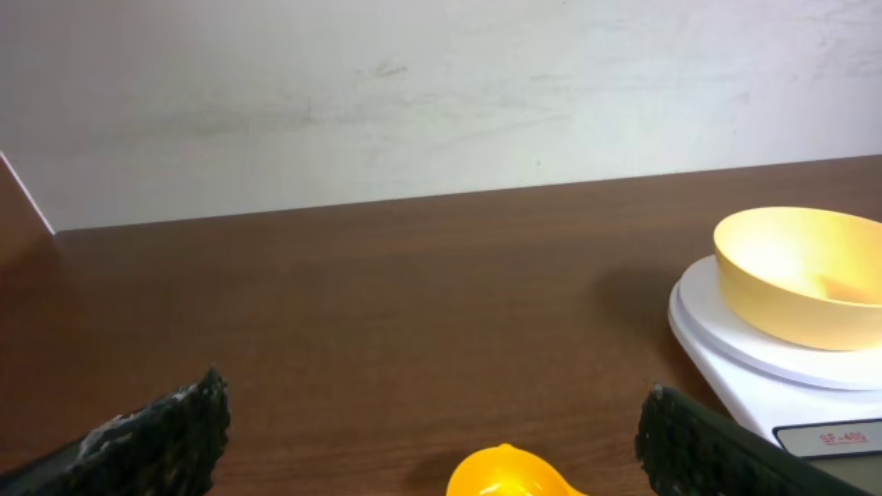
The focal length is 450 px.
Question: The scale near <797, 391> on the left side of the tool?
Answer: Nope

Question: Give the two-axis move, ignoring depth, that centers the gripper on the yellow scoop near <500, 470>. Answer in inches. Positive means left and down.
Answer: (-1.2, 5.1)

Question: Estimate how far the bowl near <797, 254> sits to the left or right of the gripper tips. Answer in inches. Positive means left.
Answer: -10.5

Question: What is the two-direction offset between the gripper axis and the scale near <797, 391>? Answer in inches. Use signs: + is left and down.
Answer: (-8.4, 4.8)

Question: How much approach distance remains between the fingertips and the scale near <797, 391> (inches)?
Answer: 5.1

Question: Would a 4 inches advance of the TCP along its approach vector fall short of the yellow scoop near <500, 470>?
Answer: Nope

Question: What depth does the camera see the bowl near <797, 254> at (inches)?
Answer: 13.1

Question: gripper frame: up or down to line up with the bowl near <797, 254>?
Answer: down

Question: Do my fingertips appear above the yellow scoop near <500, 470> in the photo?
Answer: Yep

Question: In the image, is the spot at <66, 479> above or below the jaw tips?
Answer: Below

